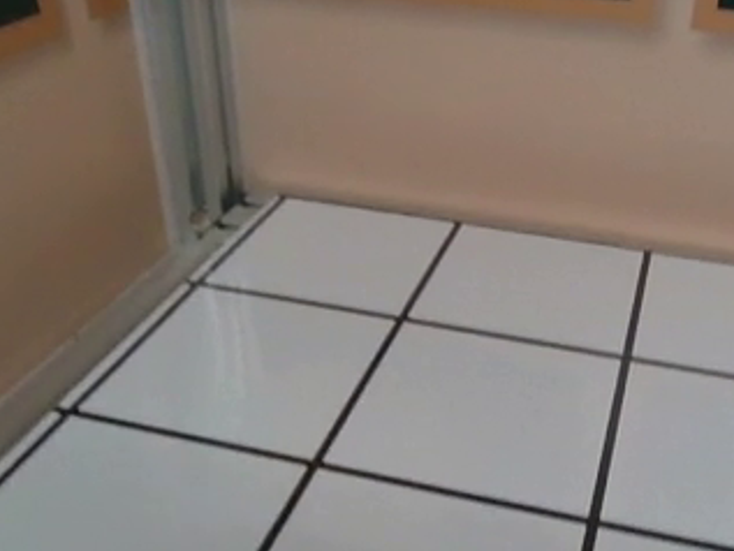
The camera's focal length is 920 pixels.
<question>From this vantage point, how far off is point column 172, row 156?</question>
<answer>Depth: 0.512 meters.</answer>
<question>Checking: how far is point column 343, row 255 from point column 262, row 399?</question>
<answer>Roughly 0.119 meters in a straight line.</answer>
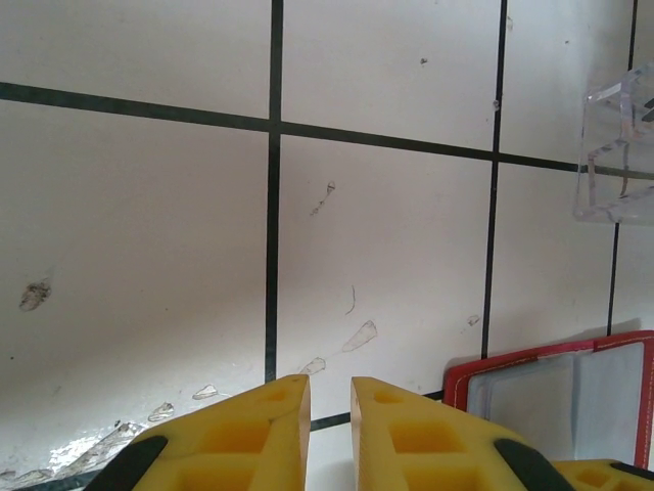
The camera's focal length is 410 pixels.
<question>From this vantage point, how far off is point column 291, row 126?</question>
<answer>Depth: 0.128 meters.</answer>
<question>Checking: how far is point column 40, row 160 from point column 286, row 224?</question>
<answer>Roughly 0.067 meters in a straight line.</answer>
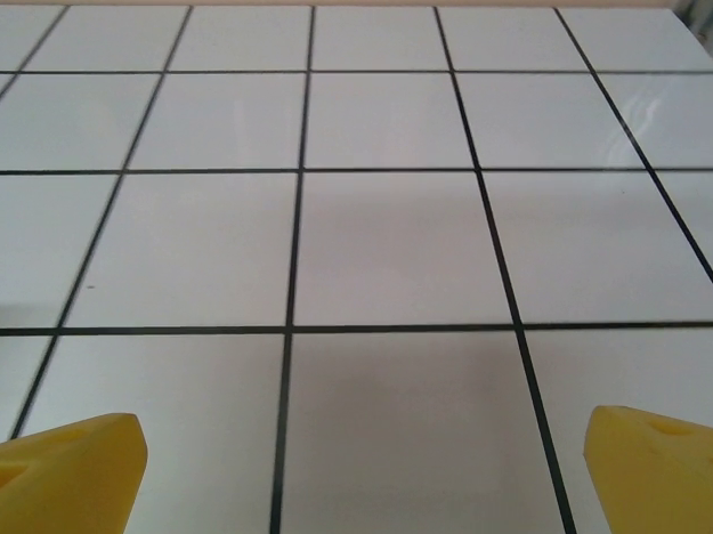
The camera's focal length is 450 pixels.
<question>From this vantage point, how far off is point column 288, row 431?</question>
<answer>Depth: 0.169 meters.</answer>
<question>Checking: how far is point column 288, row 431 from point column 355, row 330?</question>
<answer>Roughly 0.051 meters in a straight line.</answer>
